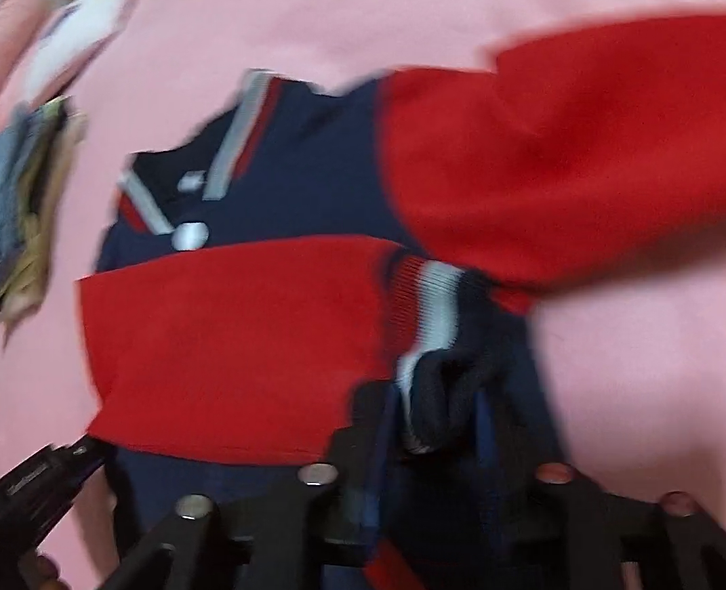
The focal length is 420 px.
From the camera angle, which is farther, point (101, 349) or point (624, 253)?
point (101, 349)

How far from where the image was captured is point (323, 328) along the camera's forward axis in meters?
0.153

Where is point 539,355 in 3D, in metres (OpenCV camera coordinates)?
(0.057, 0.020, 0.127)

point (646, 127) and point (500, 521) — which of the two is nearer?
point (500, 521)

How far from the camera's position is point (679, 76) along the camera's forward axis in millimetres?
97

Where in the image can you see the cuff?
[440,344]

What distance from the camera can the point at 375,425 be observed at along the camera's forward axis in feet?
0.304

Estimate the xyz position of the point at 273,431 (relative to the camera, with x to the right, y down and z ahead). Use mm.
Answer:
(-34, 50, 147)

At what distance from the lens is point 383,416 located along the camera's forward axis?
9.5cm

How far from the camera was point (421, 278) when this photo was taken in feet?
0.450

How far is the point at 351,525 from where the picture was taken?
0.069m

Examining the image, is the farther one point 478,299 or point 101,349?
point 101,349

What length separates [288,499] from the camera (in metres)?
0.071

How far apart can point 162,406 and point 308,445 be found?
0.082 m

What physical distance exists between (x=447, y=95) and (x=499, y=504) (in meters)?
0.150

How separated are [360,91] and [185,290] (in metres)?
0.123

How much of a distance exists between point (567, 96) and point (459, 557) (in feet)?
0.517

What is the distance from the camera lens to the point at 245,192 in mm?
202
